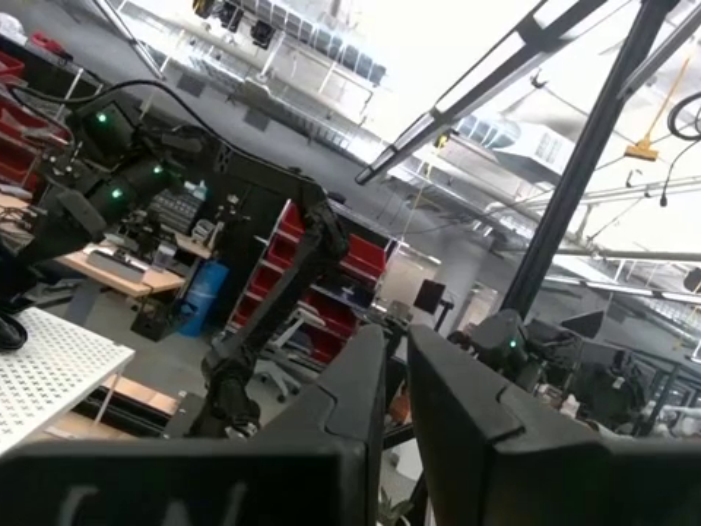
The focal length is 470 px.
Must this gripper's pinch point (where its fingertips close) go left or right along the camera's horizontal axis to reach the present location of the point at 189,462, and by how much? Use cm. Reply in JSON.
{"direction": "left", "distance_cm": 2.3}

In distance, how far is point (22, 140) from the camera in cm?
353.8

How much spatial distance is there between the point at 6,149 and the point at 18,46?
811 millimetres

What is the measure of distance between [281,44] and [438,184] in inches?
73.74

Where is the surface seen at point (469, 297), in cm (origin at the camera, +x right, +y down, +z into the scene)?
(119.9, 34.7, 475.3)

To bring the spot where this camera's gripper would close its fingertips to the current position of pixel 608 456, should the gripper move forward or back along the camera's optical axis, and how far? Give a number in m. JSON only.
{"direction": "back", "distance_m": 0.073}

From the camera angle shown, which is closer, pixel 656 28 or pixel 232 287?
pixel 656 28

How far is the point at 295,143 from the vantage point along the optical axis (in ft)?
15.193

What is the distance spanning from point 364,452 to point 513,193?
176.47 inches

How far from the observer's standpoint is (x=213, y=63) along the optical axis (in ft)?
13.998

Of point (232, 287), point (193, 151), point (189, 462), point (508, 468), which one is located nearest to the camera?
point (189, 462)

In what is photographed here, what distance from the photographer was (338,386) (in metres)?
0.074

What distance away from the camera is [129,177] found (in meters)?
0.573

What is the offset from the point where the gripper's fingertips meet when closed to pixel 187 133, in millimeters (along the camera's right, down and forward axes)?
(-217, -184, 491)

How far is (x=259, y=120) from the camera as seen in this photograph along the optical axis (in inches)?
178.26

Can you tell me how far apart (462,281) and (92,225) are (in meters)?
4.456

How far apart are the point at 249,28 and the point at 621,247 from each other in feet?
11.991

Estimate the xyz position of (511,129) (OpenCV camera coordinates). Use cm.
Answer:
(117.8, -97.5, 344.0)

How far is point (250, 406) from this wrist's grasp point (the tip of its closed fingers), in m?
0.655

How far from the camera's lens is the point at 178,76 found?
173.92 inches

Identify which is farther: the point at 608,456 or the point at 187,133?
the point at 187,133

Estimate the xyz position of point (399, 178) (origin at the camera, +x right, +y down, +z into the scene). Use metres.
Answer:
(0.482, -0.826, 4.670)

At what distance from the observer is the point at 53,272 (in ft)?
1.828

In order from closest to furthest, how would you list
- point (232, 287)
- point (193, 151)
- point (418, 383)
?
1. point (418, 383)
2. point (193, 151)
3. point (232, 287)

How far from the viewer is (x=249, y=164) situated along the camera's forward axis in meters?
0.634

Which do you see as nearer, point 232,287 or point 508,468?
point 508,468

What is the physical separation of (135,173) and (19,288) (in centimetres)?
18.1
